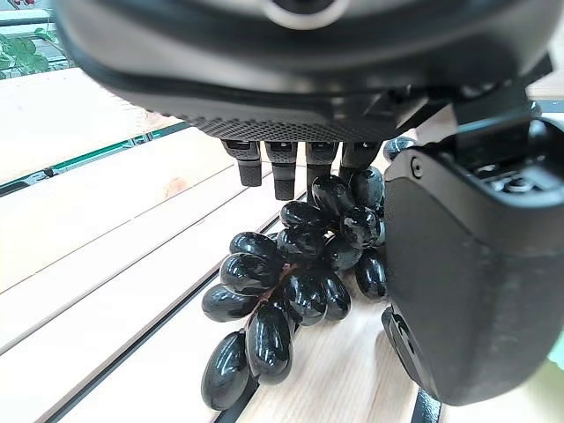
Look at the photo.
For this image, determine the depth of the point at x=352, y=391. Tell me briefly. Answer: Looks like 12.2 centimeters.
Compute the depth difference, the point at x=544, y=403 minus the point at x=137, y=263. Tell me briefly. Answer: Looks like -11.6 centimeters.
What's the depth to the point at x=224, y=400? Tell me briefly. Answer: 10.5 centimeters.
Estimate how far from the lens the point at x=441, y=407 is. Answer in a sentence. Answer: It's 11.0 centimeters away.
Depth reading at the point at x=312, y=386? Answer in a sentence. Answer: The camera is 12.6 centimeters from the point at x=312, y=386.
